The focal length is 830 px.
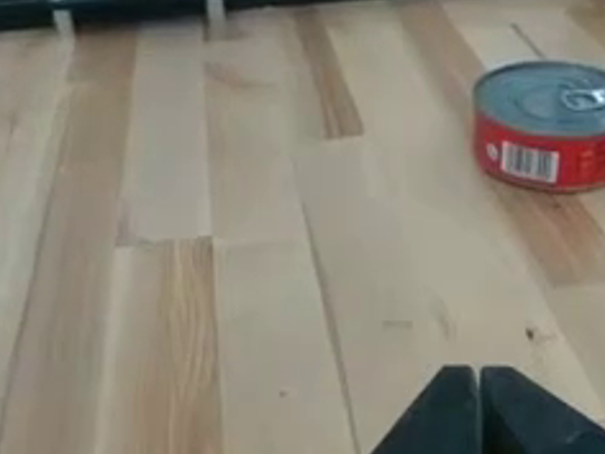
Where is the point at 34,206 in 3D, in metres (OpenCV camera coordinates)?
(-0.129, -0.010, 0.427)

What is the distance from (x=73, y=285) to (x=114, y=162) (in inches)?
4.14

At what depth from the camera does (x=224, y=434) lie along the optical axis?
0.292 metres

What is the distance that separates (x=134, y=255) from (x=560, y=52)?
1.038 feet

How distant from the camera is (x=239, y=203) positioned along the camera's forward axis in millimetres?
414

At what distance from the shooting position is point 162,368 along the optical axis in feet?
1.058

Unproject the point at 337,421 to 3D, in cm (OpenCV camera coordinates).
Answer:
(1.3, 6.9, 29.1)

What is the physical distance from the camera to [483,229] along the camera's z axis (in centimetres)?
38.0

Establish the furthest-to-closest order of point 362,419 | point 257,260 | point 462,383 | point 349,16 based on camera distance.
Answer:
point 349,16 > point 257,260 > point 362,419 > point 462,383

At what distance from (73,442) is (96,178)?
18.3cm

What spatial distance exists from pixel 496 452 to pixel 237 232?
314mm

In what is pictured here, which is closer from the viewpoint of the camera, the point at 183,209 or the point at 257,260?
the point at 257,260

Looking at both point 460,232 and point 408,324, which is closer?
point 408,324

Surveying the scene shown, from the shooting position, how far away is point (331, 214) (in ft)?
1.316

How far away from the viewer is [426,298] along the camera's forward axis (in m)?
0.343

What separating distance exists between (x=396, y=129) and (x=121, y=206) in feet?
0.505

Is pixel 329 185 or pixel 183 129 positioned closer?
pixel 329 185

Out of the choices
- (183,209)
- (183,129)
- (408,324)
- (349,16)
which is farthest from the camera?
(349,16)

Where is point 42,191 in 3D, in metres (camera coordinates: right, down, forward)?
(-0.130, -0.018, 0.441)

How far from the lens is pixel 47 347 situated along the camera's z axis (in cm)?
33.9

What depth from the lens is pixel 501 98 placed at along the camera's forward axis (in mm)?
413

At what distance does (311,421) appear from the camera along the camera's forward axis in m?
0.292

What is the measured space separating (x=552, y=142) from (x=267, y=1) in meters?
0.321
